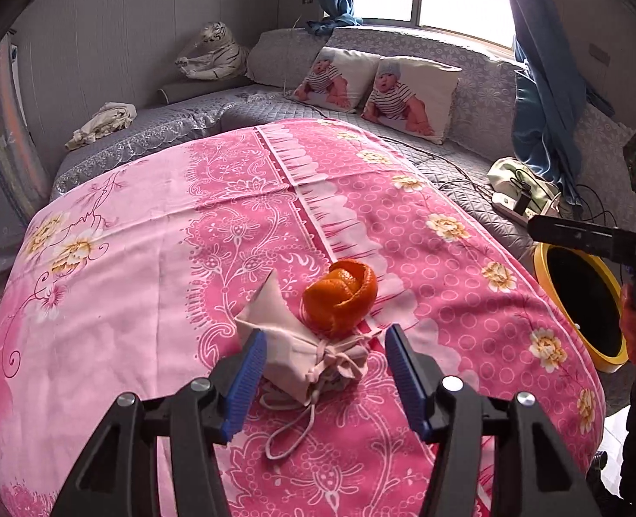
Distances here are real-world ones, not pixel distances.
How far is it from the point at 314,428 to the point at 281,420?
0.069ft

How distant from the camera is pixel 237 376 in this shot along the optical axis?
85mm

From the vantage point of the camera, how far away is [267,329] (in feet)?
0.541

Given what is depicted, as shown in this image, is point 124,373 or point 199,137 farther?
point 199,137

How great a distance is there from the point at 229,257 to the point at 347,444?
188 millimetres

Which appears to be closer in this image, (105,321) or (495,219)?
(105,321)

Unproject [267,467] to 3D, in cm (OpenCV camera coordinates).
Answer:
(-3.1, 12.4, 12.1)

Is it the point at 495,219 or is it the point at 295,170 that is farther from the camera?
the point at 495,219

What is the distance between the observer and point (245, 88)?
1.537 metres

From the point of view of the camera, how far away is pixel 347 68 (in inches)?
40.57

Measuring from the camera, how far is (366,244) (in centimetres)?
25.6

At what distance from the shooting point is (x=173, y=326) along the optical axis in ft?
0.619

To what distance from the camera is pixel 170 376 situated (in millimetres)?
158

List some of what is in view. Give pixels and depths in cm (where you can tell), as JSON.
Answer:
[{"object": "tied pouch", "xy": [302, 349], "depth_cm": 15.6}, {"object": "yellow-rimmed bin", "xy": [584, 306]}, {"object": "pink floral cloth", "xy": [162, 250], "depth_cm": 24.2}]

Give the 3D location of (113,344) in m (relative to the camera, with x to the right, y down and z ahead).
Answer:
(-0.176, 0.072, 0.168)

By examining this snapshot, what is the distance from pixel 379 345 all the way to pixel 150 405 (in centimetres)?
15.6

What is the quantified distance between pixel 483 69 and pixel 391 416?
4.270 ft

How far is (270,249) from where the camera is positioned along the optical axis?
25.0 centimetres
